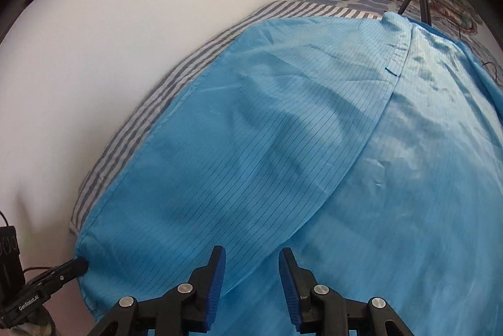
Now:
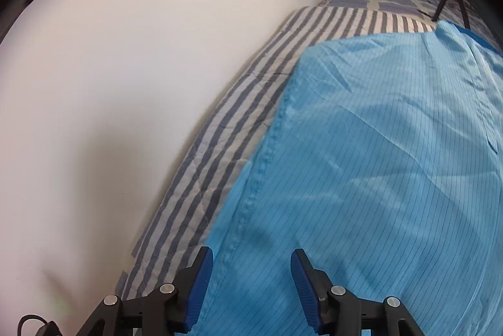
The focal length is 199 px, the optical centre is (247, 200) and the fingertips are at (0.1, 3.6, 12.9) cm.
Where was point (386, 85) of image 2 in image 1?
[302, 41]
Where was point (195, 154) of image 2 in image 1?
[164, 83]
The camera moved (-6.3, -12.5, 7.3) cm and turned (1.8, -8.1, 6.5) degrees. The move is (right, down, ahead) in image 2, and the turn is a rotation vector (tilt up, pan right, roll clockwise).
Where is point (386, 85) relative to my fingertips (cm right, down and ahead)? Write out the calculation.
Same point in image 1: (302, 41)
Lens distortion: too large to triangulate
Depth ~ 14.6 cm
Right of the camera ~ 14.8 cm
Down from the camera ~ -12.2 cm
Offset = (right, down, depth) - fingertips = (14.8, -12.2, 14.6) - (0.1, 3.6, 12.9) = (14.7, -15.8, 1.7) cm
Between the fingers? no
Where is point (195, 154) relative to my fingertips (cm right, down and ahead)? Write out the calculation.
Same point in image 1: (164, 83)
Lens distortion: too large to triangulate
Depth ~ 23.8 cm
Right of the camera ~ -6.4 cm
Down from the camera ~ -5.7 cm
Offset = (right, down, depth) - fingertips = (-6.4, -5.7, 23.8) - (0.1, 3.6, 12.9) = (-6.5, -9.3, 10.9) cm
Between the fingers? no
